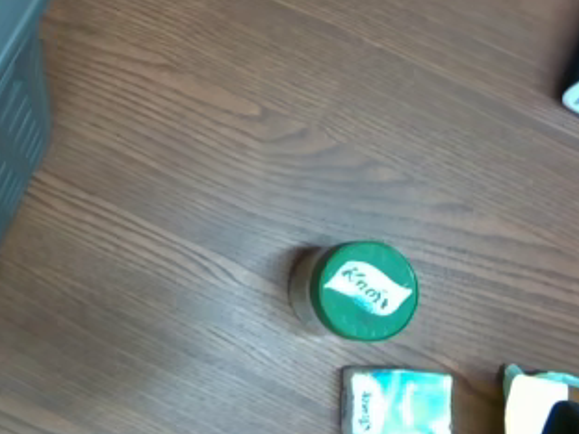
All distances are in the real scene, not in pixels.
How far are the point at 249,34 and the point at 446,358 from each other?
11.88 inches

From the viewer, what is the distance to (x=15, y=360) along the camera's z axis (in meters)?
0.424

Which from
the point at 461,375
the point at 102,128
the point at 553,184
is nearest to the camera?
the point at 102,128

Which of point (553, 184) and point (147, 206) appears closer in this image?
point (147, 206)

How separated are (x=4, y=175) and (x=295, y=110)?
0.793 ft

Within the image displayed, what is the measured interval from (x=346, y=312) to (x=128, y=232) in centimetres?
17.6

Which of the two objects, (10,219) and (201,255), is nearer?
(10,219)

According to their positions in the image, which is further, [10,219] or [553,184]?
[553,184]

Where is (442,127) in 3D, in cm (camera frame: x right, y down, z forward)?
(12.1, -7.3, 52.2)

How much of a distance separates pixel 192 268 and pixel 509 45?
32.4 centimetres

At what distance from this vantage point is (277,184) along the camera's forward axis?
0.485 meters

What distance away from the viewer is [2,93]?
0.263 metres

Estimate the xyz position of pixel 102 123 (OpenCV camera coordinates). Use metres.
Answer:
(-0.147, -0.074, 0.461)

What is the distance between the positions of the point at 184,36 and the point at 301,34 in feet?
0.315

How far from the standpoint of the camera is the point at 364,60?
515 millimetres

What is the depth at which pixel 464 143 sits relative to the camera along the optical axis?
52.4 cm

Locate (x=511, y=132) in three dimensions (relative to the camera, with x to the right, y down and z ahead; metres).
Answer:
(0.177, -0.069, 0.534)

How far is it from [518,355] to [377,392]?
0.130 metres

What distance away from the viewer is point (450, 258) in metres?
0.509

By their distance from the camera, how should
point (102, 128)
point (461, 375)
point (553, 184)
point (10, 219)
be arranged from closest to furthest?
1. point (10, 219)
2. point (102, 128)
3. point (461, 375)
4. point (553, 184)

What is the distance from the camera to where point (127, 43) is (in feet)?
1.552

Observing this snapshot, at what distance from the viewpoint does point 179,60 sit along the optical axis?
0.481 meters

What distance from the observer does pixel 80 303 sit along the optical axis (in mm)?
440
